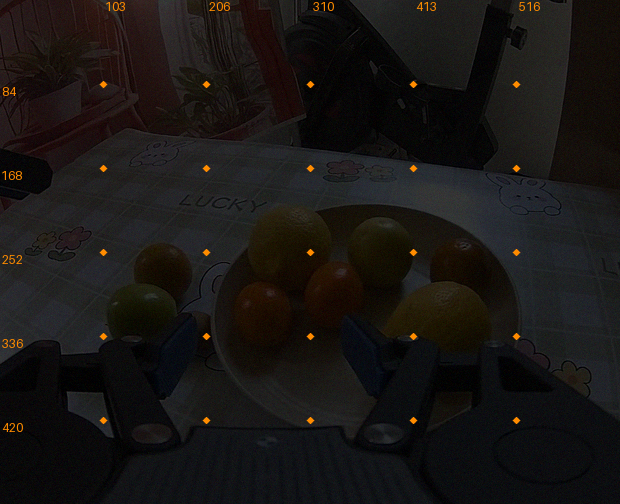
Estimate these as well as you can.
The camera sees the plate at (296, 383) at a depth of 21.6cm.
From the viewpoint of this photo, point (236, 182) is 40.4cm away.
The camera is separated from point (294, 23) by 111.2cm.
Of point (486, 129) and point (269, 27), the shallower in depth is point (486, 129).
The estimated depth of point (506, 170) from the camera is 114.0cm.
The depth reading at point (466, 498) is 4.1cm.
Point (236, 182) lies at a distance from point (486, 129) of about 75.7cm.
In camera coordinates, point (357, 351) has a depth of 11.5cm.
